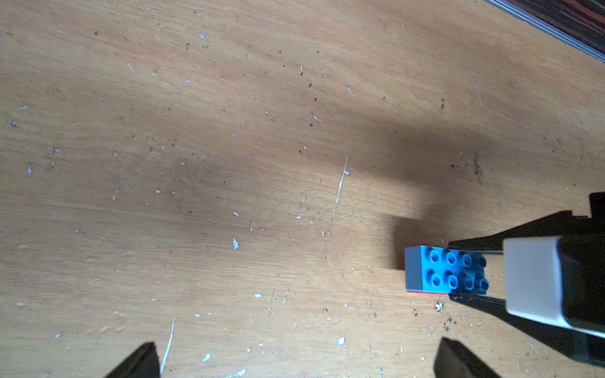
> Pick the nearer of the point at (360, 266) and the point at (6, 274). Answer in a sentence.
The point at (6, 274) is nearer the lens.
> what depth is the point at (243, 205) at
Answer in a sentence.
I'd estimate 220 mm.
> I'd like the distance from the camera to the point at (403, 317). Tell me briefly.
250 mm, roughly.
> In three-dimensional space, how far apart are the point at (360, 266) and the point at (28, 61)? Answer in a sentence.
The distance is about 280 mm.
